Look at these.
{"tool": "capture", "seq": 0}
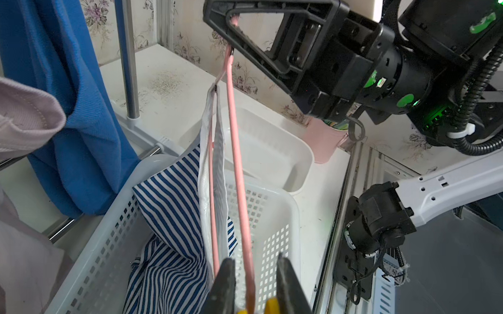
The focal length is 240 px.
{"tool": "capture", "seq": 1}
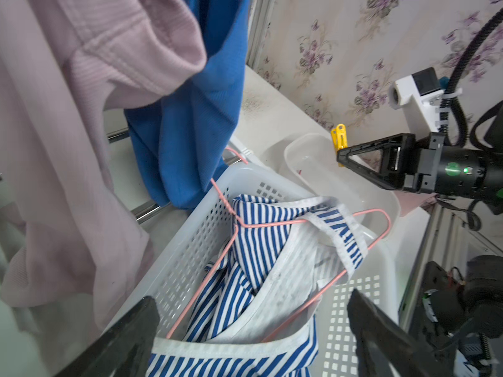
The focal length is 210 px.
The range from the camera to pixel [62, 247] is 23.6 cm.
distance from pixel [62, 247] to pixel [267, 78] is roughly 75.3 cm
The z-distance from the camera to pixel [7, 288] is 21.4 cm.
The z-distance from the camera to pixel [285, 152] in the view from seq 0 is 60.3 cm.
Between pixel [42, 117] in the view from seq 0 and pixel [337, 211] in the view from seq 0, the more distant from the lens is pixel [337, 211] in the view from seq 0.
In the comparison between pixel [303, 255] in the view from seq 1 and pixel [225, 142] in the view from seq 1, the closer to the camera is pixel [225, 142] in the view from seq 1.
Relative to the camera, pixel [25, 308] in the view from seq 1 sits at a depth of 22.2 cm.
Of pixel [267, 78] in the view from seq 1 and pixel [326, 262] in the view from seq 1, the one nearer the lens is pixel [326, 262] in the view from seq 1.
